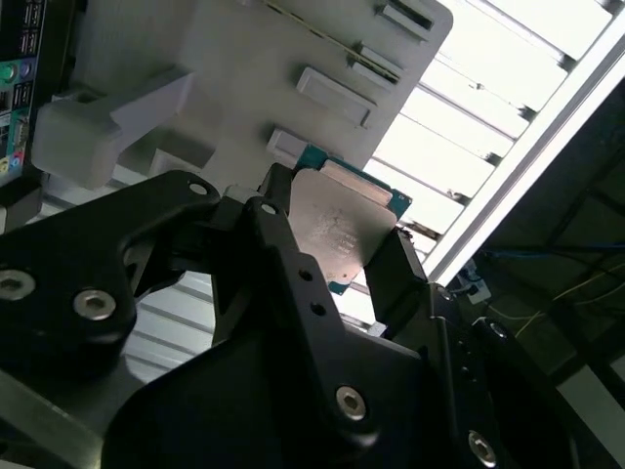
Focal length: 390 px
camera range to the cpu at pixel (342,230)	14.5 centimetres
camera-nearest of pixel (385,47) and pixel (89,197)	pixel (385,47)
depth to pixel (387,279)	13.8 centimetres
pixel (178,152) depth estimate	29.7 centimetres
farther from camera (pixel (261,154) vs pixel (269,205))	pixel (261,154)
